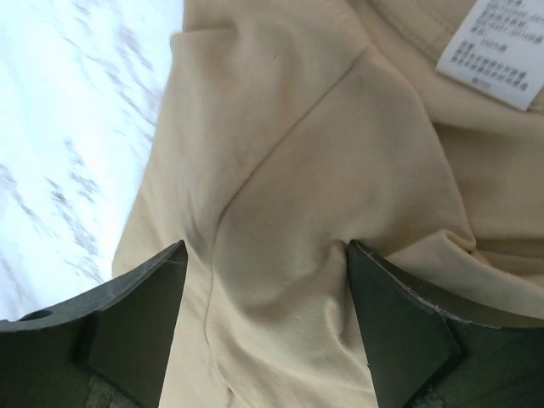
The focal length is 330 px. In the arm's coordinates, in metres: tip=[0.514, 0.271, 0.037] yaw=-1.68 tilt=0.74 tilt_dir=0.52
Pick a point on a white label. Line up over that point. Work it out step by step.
White label: at (494, 54)
Spot straight below the gripper: (266, 251)
Gap right in the image ≈ 0.077 m
Gap up in the image ≈ 0.079 m
Image right, in the arm's axes = (cos(yaw), sin(yaw)) = (cos(-1.68), sin(-1.68)) = (-0.109, -0.994)
Image up, in the arm's axes = (-sin(yaw), cos(yaw)) = (0.994, -0.109)
Move = gap right * image right + gap up * image up = 0.077 * (-0.109, -0.994) + 0.079 * (0.994, -0.109) = (0.070, -0.085) m
New position = tip + move = (0.514, 0.271) + (0.070, -0.085) = (0.584, 0.186) m
Length of the move = sqrt(0.070^2 + (-0.085)^2) = 0.110 m
Already lined up (within 0.02 m)? 0.110 >= 0.02, so no
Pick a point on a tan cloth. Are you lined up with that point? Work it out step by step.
Tan cloth: at (312, 132)
Spot straight below the gripper: (266, 251)
Gap right in the image ≈ 0.017 m
Gap up in the image ≈ 0.052 m
Image right, in the arm's axes = (cos(yaw), sin(yaw)) = (cos(-1.68), sin(-1.68)) = (-0.109, -0.994)
Image up, in the arm's axes = (-sin(yaw), cos(yaw)) = (0.994, -0.109)
Move = gap right * image right + gap up * image up = 0.017 * (-0.109, -0.994) + 0.052 * (0.994, -0.109) = (0.050, -0.023) m
New position = tip + move = (0.514, 0.271) + (0.050, -0.023) = (0.564, 0.248) m
Length of the move = sqrt(0.050^2 + (-0.023)^2) = 0.055 m
Lined up (within 0.02 m)? 0.055 >= 0.02, so no
